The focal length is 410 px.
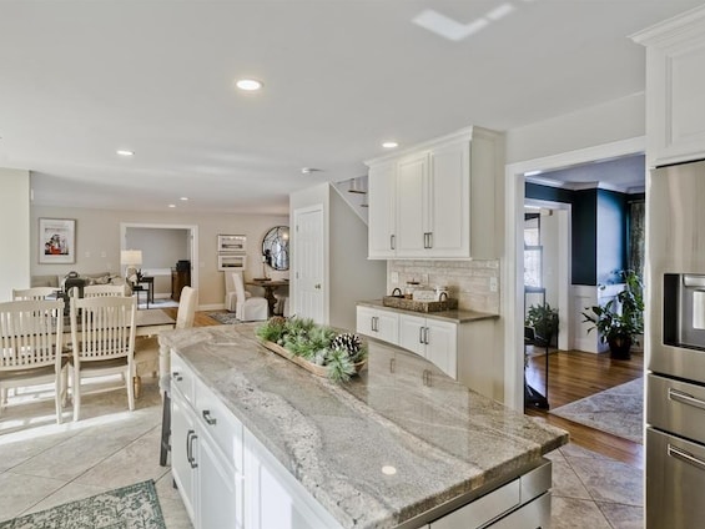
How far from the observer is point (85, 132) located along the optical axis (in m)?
3.24

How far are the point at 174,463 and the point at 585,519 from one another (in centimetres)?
226

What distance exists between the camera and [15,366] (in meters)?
3.11

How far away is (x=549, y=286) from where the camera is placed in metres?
6.19

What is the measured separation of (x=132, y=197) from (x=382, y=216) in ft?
17.0

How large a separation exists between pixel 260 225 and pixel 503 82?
8.67m

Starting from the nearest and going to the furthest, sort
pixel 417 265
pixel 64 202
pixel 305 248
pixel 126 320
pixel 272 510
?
pixel 272 510 → pixel 126 320 → pixel 417 265 → pixel 305 248 → pixel 64 202

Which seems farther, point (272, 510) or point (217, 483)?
point (217, 483)

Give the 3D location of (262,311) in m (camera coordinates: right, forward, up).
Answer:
(-1.88, 8.42, -0.97)

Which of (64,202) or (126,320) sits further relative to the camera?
(64,202)

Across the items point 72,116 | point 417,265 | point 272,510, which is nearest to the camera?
point 272,510

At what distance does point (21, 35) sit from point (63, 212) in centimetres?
813

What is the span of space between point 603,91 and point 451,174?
119 centimetres

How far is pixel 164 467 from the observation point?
8.65ft

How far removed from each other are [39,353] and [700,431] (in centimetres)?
426

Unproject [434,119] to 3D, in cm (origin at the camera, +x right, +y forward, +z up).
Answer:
(61, 306, 108)

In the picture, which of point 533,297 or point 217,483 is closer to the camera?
point 217,483

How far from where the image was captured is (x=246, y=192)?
6598mm

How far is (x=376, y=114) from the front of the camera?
2.93m

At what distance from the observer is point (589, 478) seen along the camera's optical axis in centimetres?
263

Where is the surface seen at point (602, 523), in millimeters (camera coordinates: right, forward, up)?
(1297, 2188, -1349)

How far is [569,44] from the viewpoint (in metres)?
1.99

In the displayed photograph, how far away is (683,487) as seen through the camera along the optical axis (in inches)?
69.3
